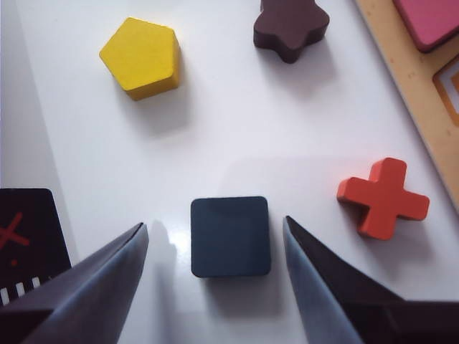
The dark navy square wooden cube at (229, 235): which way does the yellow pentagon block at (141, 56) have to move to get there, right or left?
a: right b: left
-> a: right
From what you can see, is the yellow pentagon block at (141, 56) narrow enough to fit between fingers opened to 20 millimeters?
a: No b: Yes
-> a: No
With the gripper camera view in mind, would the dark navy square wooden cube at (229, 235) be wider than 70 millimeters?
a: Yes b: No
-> b: No
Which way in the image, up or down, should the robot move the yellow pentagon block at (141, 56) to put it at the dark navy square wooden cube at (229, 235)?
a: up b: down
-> b: down
